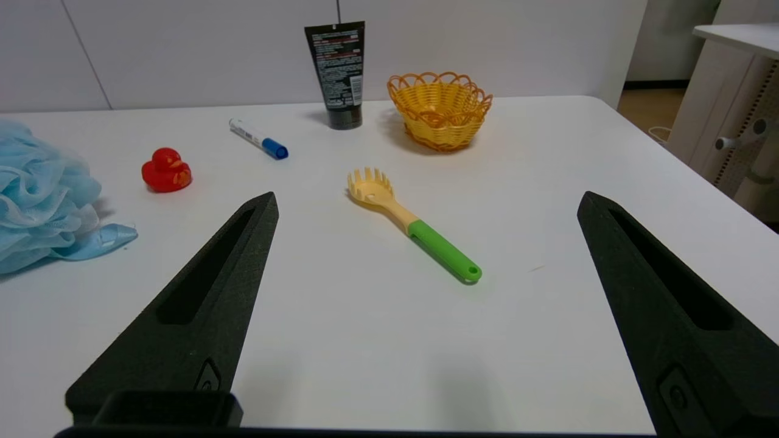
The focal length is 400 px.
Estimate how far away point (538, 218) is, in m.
0.356
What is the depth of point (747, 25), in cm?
111.0
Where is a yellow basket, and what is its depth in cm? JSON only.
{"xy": [442, 104], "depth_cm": 53.5}
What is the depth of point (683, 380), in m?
0.072
